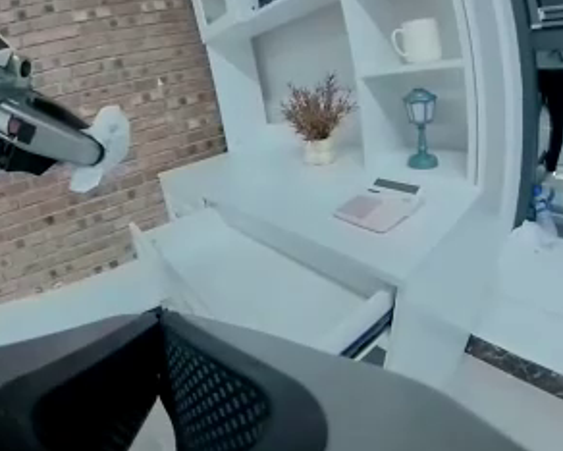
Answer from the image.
Prompt: Give me the depth of pixel (60, 54).
Response: 78.6 cm

Prompt: Work out how far pixel (255, 130) is from the camera's viewpoint.
Response: 133.7 cm

Prompt: Find which of pixel (53, 83) and pixel (153, 265) lies farther from the camera.
Response: Pixel (53, 83)

